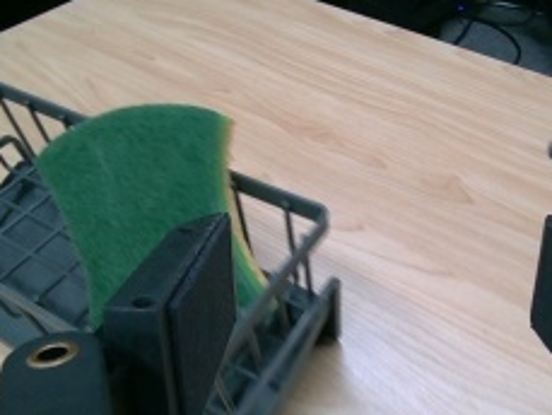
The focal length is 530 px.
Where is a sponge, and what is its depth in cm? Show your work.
Location: (133, 167)
Edge pixels: (70, 233), (232, 196)
Apparent size = √((232 − 70)² + (233 − 196)²) = 166 px
Actual size ≈ 6.5 cm
Depth = focal length × actual size ÷ apparent size = 530 × 6.5 ÷ 166 = 20.8 cm
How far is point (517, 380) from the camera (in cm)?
26.8
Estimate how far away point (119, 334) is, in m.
0.07
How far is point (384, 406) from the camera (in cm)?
26.1
